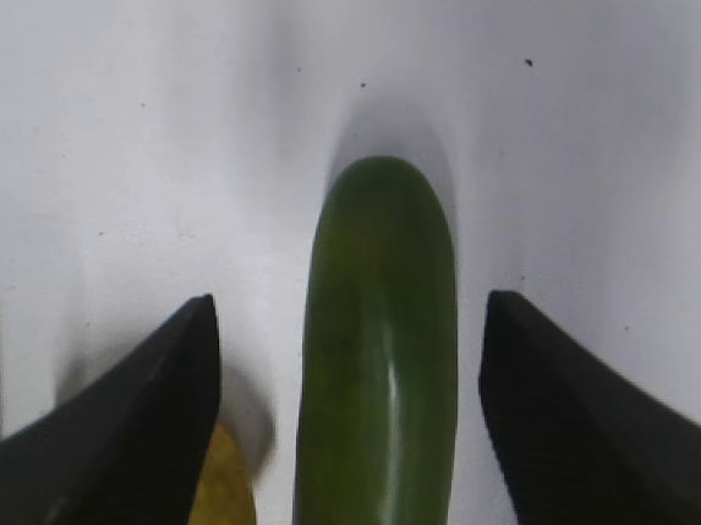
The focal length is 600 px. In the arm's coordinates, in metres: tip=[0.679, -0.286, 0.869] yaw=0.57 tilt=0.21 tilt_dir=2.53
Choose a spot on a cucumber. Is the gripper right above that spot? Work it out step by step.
Cucumber: pixel (377, 355)
Spot straight below the gripper: (356, 282)
Offset right in the picture ≈ 0.006 m
Offset up in the picture ≈ -0.019 m
Picture right, in the arm's axes = (cos(yaw), sin(yaw)) = (cos(0.57), sin(0.57)) = (0.842, 0.540)
Picture up, in the arm's axes = (-sin(yaw), cos(yaw)) = (-0.540, 0.842)
Move = offset right × picture right + offset up × picture up = 0.006 × (0.842, 0.540) + (-0.019) × (-0.540, 0.842) = (0.015, -0.013) m
Target = tip + move = (0.679, -0.286) + (0.015, -0.013) = (0.694, -0.299) m
Distance to move = √(0.015² + (-0.013)²) = 0.01985 m
Lined up (within 0.02 m)? 0.01985 < 0.02, so yes
